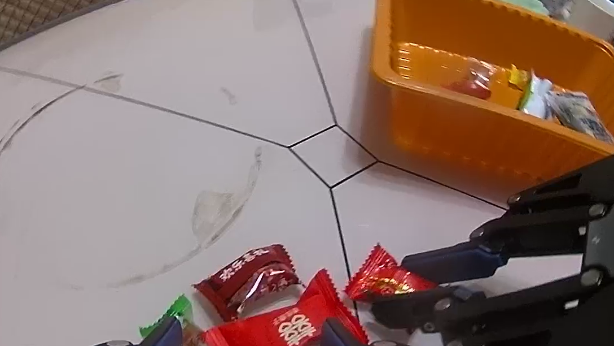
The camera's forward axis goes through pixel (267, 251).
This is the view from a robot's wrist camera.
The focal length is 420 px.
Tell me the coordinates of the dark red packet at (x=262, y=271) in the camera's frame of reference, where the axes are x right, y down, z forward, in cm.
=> [0.5, 2.5, 21.4]
